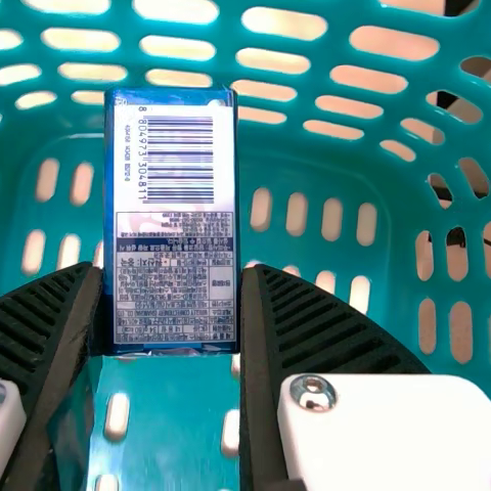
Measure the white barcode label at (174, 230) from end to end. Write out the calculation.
Real size ≈ 6.9 cm
Edges: (174, 105), (174, 343)
Size in pixels = 343 - 105 = 238 px
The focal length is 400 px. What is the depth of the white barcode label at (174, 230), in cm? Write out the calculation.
Depth = focal length · real size / size in pixels = 400 · 6.9 / 238 = 11.6 cm
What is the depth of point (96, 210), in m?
0.20
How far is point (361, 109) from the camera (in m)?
0.16
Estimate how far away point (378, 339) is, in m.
0.09
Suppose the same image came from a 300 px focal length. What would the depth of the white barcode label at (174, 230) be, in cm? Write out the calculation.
Depth = focal length · real size / size in pixels = 300 · 6.9 / 238 = 8.7 cm
